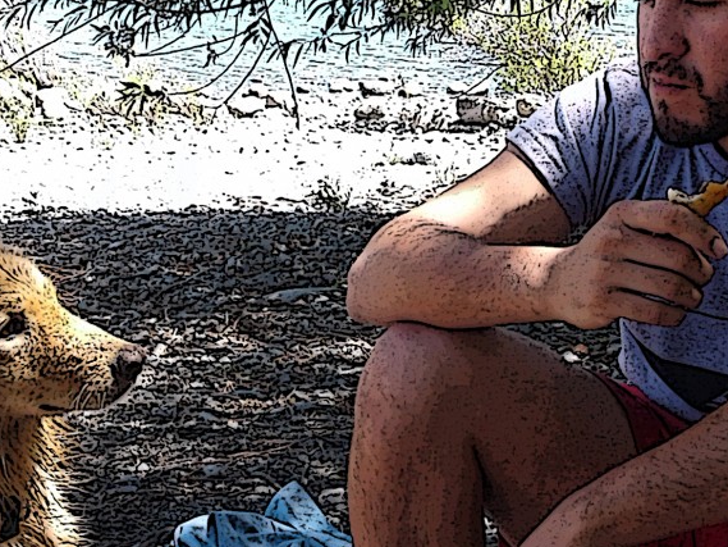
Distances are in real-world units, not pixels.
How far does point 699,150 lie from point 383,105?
19.9 feet

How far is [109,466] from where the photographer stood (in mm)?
4040

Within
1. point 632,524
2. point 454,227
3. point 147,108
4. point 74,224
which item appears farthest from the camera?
point 147,108

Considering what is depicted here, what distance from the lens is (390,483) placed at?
2.11m

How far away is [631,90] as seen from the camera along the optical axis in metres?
2.39

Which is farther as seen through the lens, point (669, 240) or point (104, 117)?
point (104, 117)

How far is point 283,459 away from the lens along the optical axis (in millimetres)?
4086

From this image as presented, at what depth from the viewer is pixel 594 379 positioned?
222 centimetres

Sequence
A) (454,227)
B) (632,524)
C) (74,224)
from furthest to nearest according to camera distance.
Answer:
(74,224)
(454,227)
(632,524)

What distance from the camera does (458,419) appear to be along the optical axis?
2.08 m

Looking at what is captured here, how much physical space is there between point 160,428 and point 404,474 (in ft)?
7.68

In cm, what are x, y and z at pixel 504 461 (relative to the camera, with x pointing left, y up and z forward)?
(-22, -29, 213)

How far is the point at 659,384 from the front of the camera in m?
2.38

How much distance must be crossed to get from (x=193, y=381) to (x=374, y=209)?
2226 millimetres

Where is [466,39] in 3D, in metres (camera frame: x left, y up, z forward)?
(-0.62, 1.40, 8.44)

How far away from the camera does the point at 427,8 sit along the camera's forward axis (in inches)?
212

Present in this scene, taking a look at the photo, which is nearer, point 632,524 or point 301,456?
point 632,524

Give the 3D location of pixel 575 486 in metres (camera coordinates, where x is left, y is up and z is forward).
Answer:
(-0.33, -0.33, 2.15)

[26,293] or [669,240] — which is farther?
[26,293]

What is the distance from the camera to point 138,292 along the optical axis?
18.4ft

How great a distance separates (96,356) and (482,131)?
5596 millimetres

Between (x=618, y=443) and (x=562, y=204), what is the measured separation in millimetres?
442

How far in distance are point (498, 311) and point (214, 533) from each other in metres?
1.60
